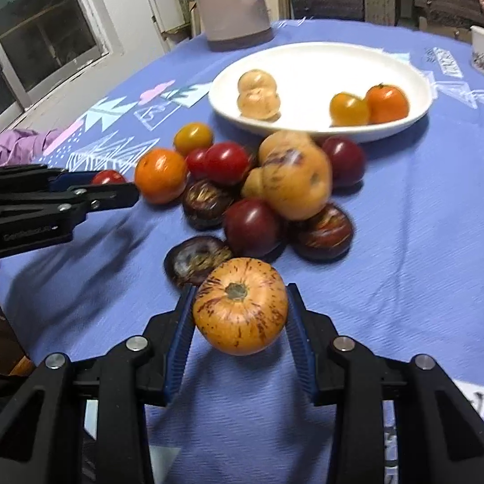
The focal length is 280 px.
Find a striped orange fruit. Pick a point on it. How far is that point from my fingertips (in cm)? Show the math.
Where the fingertips would meet: pixel (241, 299), depth ≈ 12.9 cm
Striped orange fruit: pixel (240, 313), depth ≈ 9.7 cm
Ahead = object depth − fingertip depth = 9.7 − 12.9 = -3.2 cm
Right of the fingertips ≈ -0.1 cm
Down from the fingertips ≈ -0.4 cm
Total distance = √(ahead² + right² + down²) = √((-3.2)² + (-0.1)² + (-0.4)²) = 3.2 cm
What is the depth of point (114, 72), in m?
1.236
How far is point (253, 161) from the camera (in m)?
0.214
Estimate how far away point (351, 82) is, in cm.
30.3
